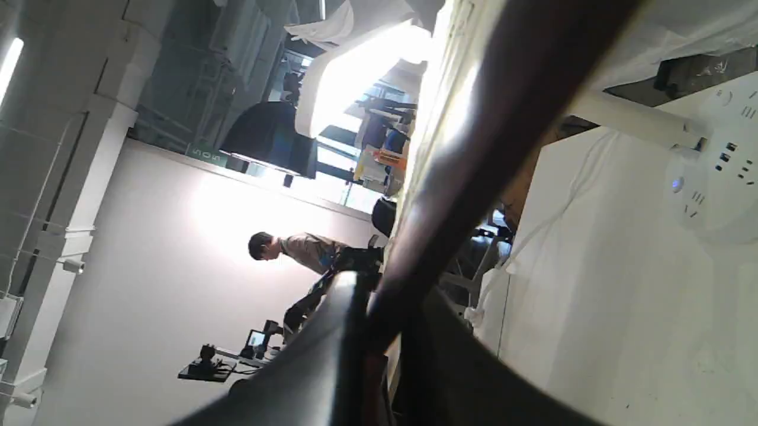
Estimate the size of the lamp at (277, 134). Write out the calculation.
Actual span ≈ 62.9 cm
Endpoints: (234, 122), (316, 146)
Span in the image = √((316 − 234)² + (146 − 122)²) = 85 px
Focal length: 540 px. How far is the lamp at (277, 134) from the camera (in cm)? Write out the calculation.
Distance = focal length × actual span ÷ span in the image = 540 × 62.9 ÷ 85 = 399.6 cm
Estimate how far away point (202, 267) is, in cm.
421.8
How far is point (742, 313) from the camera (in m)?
0.425
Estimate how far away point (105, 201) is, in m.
4.258
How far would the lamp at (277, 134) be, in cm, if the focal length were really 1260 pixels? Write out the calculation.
Distance = focal length × actual span ÷ span in the image = 1260 × 62.9 ÷ 85 = 932.4 cm
